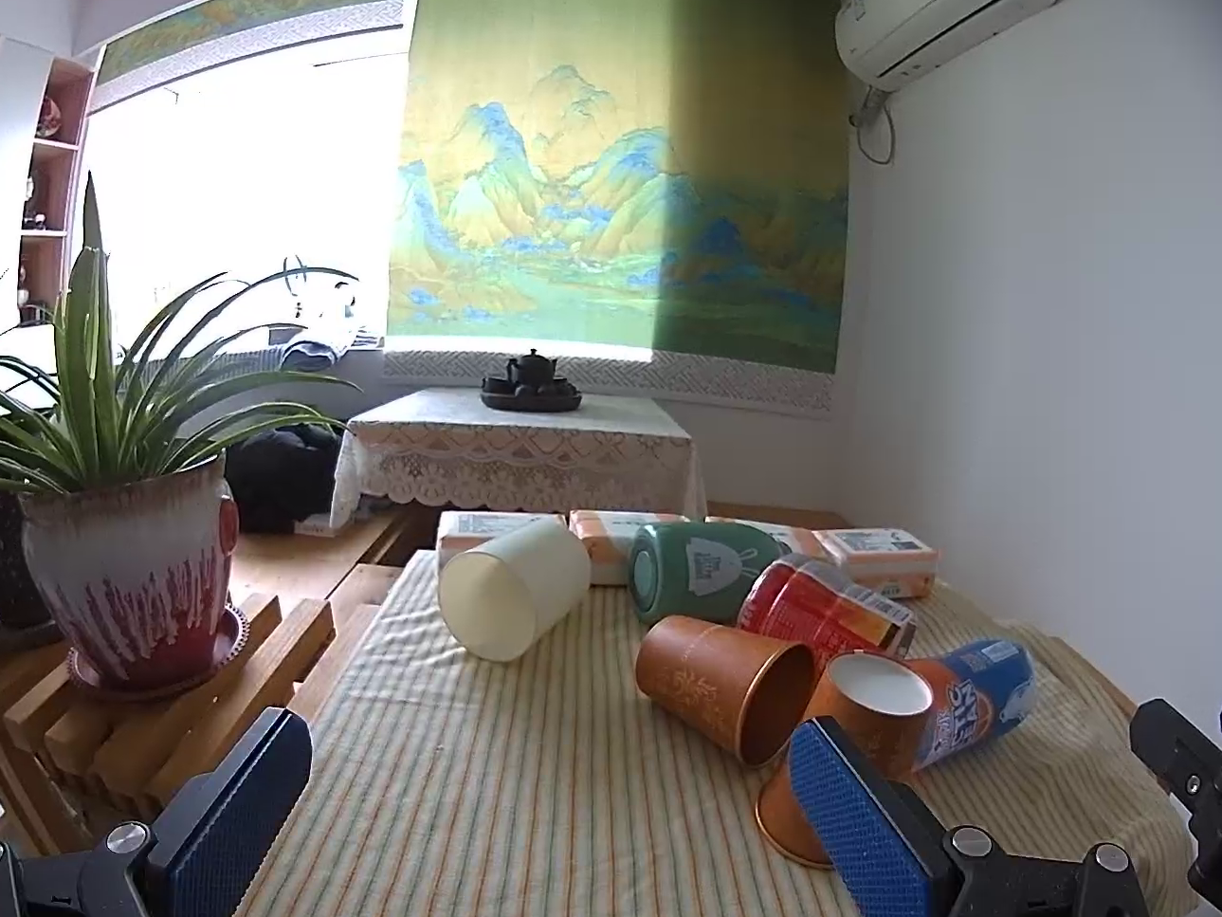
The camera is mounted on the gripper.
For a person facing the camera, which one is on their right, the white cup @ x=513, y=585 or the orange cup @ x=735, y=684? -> the white cup
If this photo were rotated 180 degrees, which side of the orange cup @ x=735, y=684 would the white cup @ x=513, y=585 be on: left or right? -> right
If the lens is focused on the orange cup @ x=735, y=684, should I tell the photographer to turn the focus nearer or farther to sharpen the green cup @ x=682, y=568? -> farther
